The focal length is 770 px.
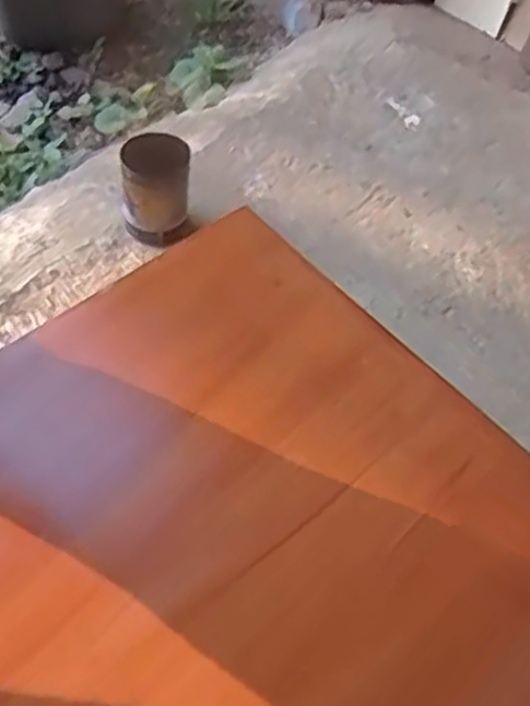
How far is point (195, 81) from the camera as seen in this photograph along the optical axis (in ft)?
4.753

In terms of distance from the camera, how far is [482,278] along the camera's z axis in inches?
47.37

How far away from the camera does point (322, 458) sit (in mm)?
630

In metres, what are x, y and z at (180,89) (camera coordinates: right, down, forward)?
(-0.163, -0.511, 1.455)

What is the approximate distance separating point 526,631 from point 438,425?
16.3cm

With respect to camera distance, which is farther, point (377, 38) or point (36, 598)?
point (377, 38)

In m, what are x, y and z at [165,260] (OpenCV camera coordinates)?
(-0.097, -0.091, 0.746)

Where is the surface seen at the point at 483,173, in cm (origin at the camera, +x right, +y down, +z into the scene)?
(37.8, -31.2, 132.6)

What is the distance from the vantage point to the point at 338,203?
1251 millimetres

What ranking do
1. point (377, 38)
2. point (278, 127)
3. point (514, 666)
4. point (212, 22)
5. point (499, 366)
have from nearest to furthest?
1. point (514, 666)
2. point (499, 366)
3. point (278, 127)
4. point (377, 38)
5. point (212, 22)

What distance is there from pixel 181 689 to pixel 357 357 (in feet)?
0.993

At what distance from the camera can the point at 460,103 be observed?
1397 mm

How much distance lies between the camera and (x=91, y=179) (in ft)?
4.117

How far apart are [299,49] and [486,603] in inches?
49.21

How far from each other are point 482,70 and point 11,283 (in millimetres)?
990

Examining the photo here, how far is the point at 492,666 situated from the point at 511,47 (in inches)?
52.89

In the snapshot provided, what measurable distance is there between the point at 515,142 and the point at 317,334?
920mm

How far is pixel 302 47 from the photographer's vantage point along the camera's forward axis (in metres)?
1.544

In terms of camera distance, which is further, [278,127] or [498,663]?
[278,127]

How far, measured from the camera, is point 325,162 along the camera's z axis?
130.5 centimetres

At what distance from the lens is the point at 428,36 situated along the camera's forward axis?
1577mm

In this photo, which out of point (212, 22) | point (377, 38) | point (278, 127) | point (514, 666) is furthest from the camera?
point (212, 22)

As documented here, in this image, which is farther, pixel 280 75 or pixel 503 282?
pixel 280 75
